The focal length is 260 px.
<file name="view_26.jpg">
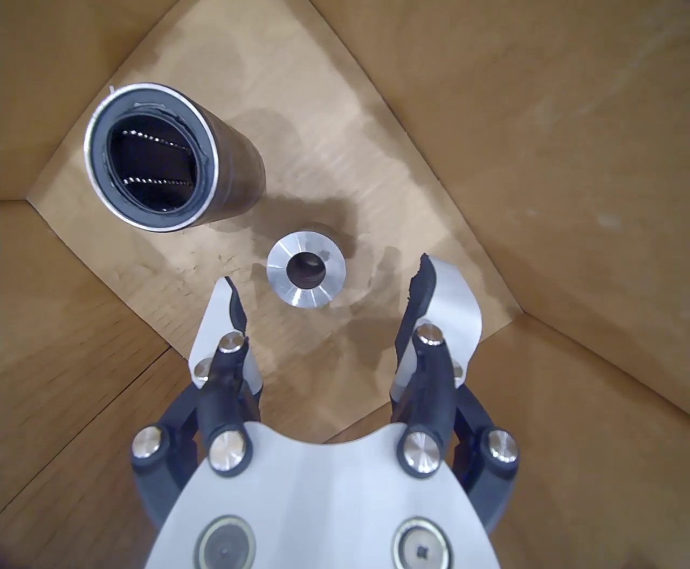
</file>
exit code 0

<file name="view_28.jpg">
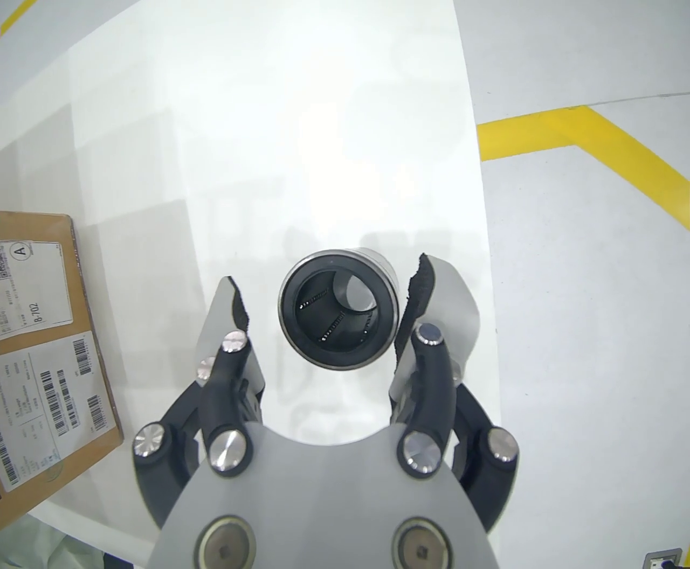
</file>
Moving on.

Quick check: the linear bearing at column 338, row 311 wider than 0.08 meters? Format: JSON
{"value": false}

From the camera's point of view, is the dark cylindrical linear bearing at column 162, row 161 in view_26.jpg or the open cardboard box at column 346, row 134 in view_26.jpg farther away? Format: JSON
{"value": "open cardboard box"}

